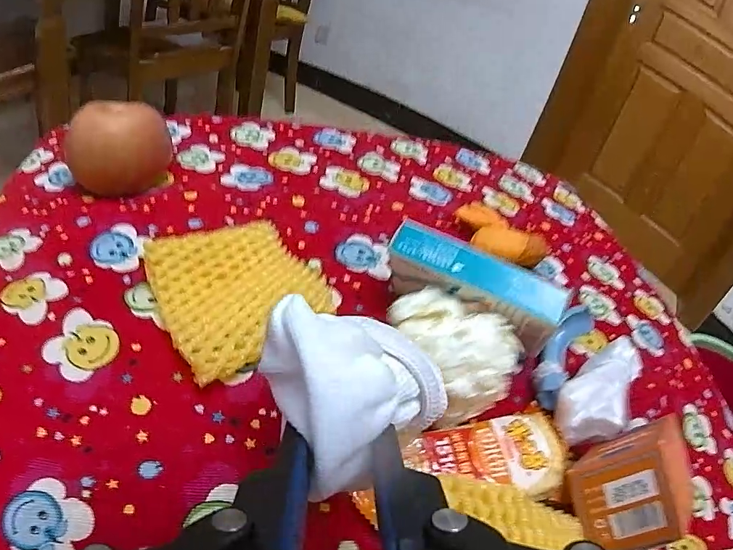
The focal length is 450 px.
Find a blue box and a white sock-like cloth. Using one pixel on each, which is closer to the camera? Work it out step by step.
Blue box: at (425, 258), depth ≈ 20.4 cm
White sock-like cloth: at (345, 376), depth ≈ 10.7 cm
Compare the depths: 10.7 < 20.4
Answer: white sock-like cloth
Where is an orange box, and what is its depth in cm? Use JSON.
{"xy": [631, 491], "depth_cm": 13.7}
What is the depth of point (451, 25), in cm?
147.6
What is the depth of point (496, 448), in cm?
16.9
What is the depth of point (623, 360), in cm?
20.8
